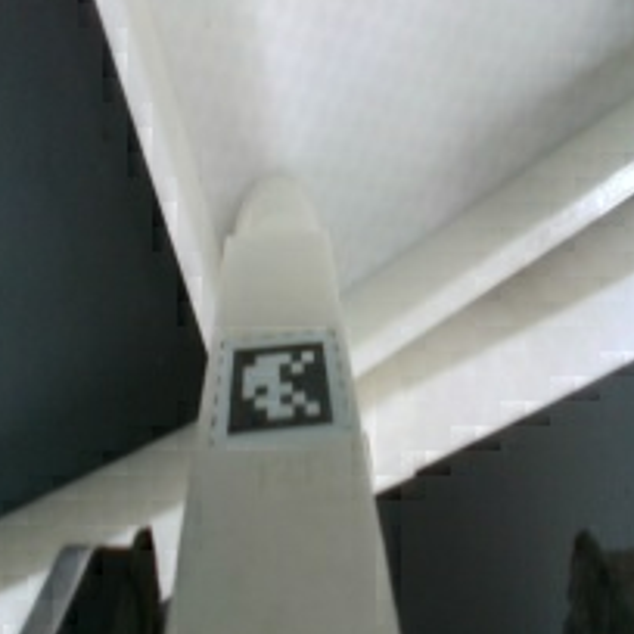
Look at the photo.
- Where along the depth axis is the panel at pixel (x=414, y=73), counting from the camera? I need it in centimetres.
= 17.1
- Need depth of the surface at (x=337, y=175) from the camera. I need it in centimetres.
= 17.8
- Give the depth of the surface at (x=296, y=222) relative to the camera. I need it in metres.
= 0.157
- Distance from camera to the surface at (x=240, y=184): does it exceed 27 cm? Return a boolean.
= False
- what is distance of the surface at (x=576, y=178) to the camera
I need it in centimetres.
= 17.8
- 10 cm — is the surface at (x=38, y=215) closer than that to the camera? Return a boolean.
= False
